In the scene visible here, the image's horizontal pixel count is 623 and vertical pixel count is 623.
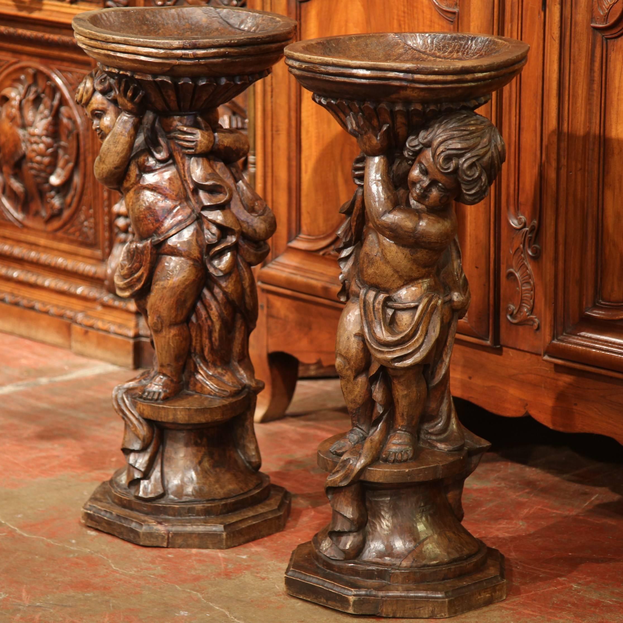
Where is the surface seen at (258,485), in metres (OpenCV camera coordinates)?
(-0.14, 0.45, 5.69)

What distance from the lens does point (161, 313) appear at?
548cm

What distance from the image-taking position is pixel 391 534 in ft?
15.9

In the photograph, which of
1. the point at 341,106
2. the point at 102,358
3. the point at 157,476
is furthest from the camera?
the point at 102,358

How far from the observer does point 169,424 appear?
5.53 metres

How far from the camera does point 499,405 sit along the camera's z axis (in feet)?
19.6

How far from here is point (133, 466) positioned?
18.2 ft

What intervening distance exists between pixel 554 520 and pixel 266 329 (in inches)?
60.0

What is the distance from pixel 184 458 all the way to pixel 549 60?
1.34 meters

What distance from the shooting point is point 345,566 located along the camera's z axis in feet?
15.9

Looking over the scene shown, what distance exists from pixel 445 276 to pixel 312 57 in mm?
653

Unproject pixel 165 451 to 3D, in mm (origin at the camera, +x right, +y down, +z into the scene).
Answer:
(-368, 351, 5591)

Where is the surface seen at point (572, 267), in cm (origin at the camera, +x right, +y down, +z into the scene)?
(65, -11, 555)

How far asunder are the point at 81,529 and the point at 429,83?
1.81 metres

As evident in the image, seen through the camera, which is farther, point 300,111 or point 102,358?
point 102,358

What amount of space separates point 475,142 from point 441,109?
0.10 metres

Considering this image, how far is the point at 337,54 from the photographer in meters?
4.82

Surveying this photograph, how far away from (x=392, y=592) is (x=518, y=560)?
23.8 inches

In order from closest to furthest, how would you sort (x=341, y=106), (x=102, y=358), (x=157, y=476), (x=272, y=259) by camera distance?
(x=341, y=106)
(x=157, y=476)
(x=272, y=259)
(x=102, y=358)

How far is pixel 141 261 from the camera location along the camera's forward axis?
5.46 m

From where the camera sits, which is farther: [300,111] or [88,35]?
[300,111]

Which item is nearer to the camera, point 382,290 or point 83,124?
point 382,290

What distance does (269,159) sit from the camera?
672cm
